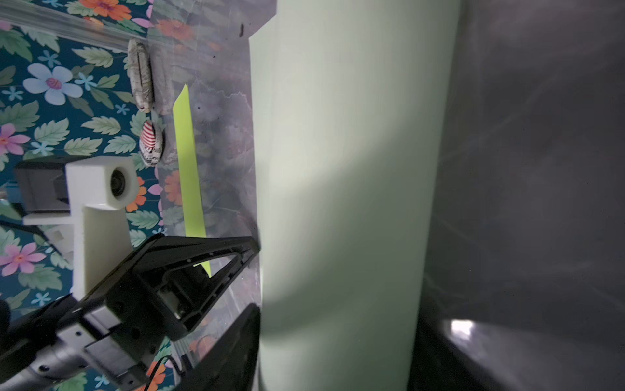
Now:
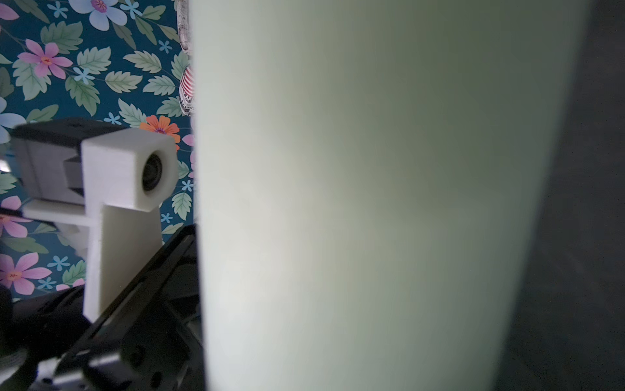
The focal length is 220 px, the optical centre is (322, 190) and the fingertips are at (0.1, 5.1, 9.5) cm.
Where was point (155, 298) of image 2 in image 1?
[129, 272]
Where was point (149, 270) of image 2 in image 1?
[123, 262]
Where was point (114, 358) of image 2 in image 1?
[101, 309]
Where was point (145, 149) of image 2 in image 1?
[110, 164]
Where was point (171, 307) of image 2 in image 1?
[142, 278]
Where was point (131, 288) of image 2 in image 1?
[109, 275]
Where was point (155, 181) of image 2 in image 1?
[121, 190]
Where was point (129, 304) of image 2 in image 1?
[108, 281]
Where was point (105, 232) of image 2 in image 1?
[86, 227]
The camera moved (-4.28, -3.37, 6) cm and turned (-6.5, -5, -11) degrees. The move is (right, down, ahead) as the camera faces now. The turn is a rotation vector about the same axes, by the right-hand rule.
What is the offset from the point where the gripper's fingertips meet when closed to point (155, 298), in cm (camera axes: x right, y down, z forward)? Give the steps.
In image 1: (129, 272)
Lens distortion: small
Corrected for the turn = (129, 272) rotated by (6.5, 5, 11) degrees = (156, 208)
Disparity in y = 208 - 298 = -90 px
Pixels from centre = 208 - 190 = 18 px
Depth = (focal length × move down - pixels from centre × move ahead) / disparity = (220 × (-3.37) - 18 × 6) / (-90) = (-741.4 - 108) / (-90) = -849.4 / (-90) = 9.4 cm
Right of the camera ≈ -7.2 cm
Down from the camera ≈ 4.3 cm
Offset = (right, down, depth) - fingertips = (-7.2, 4.3, 9.4) - (0.1, 5.1, 9.5) = (-7.3, -0.8, -0.1) cm
If I closed now, would that point be between the fingertips? no
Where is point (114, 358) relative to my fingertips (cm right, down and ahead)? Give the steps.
In image 1: (101, 309)
Lens distortion: small
Corrected for the turn = (101, 309) rotated by (6.5, 5, 11) degrees = (130, 234)
Disparity in y = 234 - 358 = -124 px
Pixels from centre = 234 - 190 = 44 px
Depth = (focal length × move down - pixels from centre × move ahead) / disparity = (220 × (-3.37) - 44 × 6) / (-124) = (-741.4 - 264) / (-124) = -1005.4 / (-124) = 8.1 cm
Right of the camera ≈ -7.7 cm
Down from the camera ≈ 5.8 cm
Offset = (right, down, depth) - fingertips = (-7.7, 5.8, 8.1) - (0.1, 5.1, 9.5) = (-7.8, 0.7, -1.4) cm
If I closed now, would that point be between the fingertips? no
